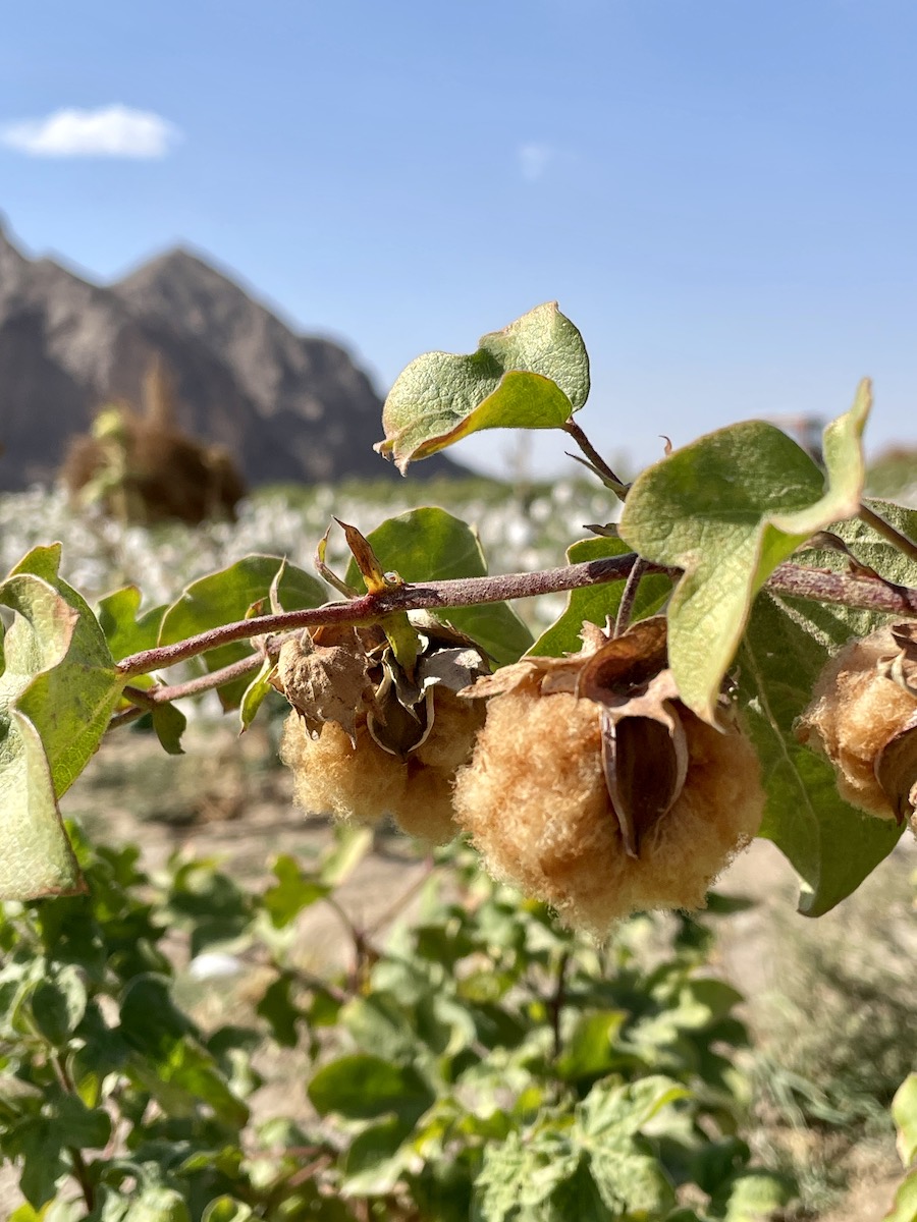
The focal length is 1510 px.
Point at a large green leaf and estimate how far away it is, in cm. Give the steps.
Pixel: (793, 765)
Opposite edges: (770, 594), (833, 904)
Span in the image = sqrt((833 - 770)^2 + (904 - 594)^2) = 316 px
Physical span ≈ 5.5 cm
Depth = focal length * physical span / span in the image = 1510 * 5.5 / 316 = 26.3 cm
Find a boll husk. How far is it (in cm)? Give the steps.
Pixel: (606, 783)
Opposite edges: (472, 692), (729, 859)
Span in the image = sqrt((729 - 472)^2 + (859 - 692)^2) = 306 px
Physical span ≈ 4.4 cm
Depth = focal length * physical span / span in the image = 1510 * 4.4 / 306 = 21.7 cm
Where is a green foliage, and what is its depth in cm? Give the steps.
Pixel: (735, 531)
Opposite edges: (668, 655), (864, 384)
Span in the image = sqrt((864 - 668)^2 + (655 - 384)^2) = 334 px
Physical span ≈ 4.5 cm
Depth = focal length * physical span / span in the image = 1510 * 4.5 / 334 = 20.3 cm
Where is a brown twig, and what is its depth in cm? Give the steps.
Pixel: (386, 606)
Opposite edges: (117, 665), (660, 567)
Span in the image = sqrt((660 - 117)^2 + (665 - 567)^2) = 552 px
Physical span ≈ 8.5 cm
Depth = focal length * physical span / span in the image = 1510 * 8.5 / 552 = 23.3 cm
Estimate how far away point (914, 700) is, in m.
0.22
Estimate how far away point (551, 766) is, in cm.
21.6
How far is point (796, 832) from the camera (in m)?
0.27
